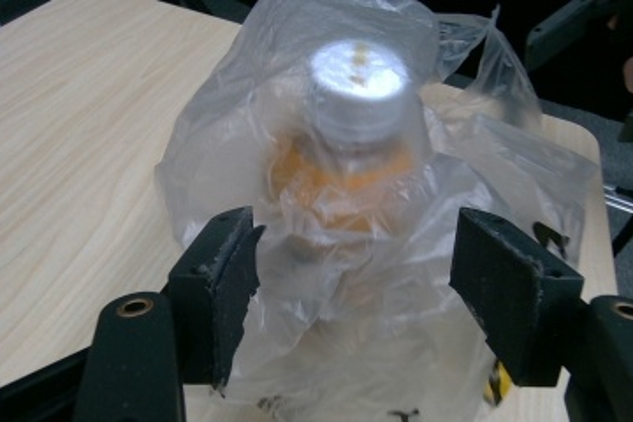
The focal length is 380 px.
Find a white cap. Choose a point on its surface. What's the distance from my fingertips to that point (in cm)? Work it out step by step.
Where the fingertips would meet: at (354, 236), depth ≈ 11.4 cm
White cap: at (359, 95), depth ≈ 10.5 cm
Ahead = object depth − fingertip depth = 10.5 − 11.4 = -0.9 cm
Right of the fingertips ≈ 0.1 cm
Down from the fingertips ≈ -3.9 cm
Straight-line distance = √(ahead² + right² + down²) = √((-0.9)² + 0.1² + (-3.9)²) = 4.0 cm
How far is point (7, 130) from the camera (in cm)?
30.8
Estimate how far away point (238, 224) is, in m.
0.09
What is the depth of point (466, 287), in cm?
9.5
